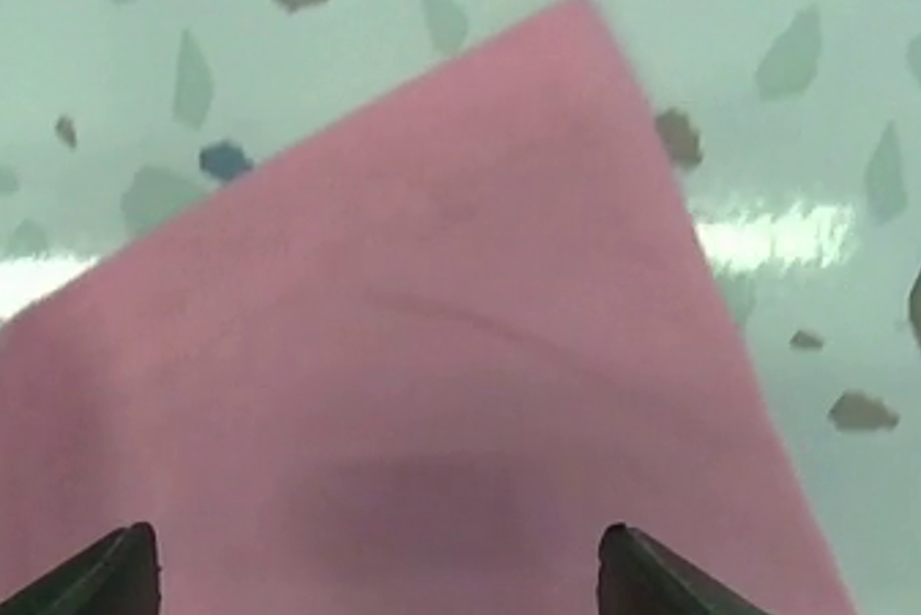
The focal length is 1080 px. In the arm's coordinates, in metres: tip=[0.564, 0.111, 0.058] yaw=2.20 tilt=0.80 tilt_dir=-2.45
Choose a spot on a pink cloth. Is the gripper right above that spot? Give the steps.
Pink cloth: pixel (433, 348)
Going straight down, the gripper lands at: (391, 516)
Gap right in the picture ≈ 0.008 m
Gap up in the picture ≈ 0.029 m
Picture right, in the arm's axes = (cos(yaw), sin(yaw)) = (cos(2.20), sin(2.20)) = (-0.589, 0.808)
Picture up, in the arm's axes = (-sin(yaw), cos(yaw)) = (-0.808, -0.589)
Move = gap right × picture right + gap up × picture up = 0.008 × (-0.589, 0.808) + 0.029 × (-0.808, -0.589) = (-0.028, -0.011) m
New position = tip + move = (0.564, 0.111) + (-0.028, -0.011) = (0.536, 0.100) m
Length of the move = √((-0.028)² + (-0.011)²) = 0.030 m
Lined up (within 0.02 m)? 0.030 ≥ 0.02, so no
